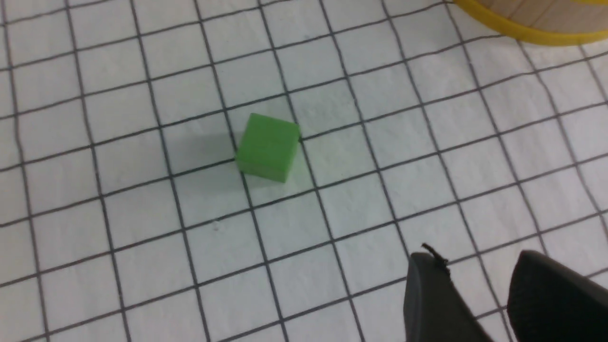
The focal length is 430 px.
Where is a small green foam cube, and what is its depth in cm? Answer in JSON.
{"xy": [267, 147], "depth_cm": 28.1}
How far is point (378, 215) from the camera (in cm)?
31.1
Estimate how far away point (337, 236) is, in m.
0.305
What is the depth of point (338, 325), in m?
0.289
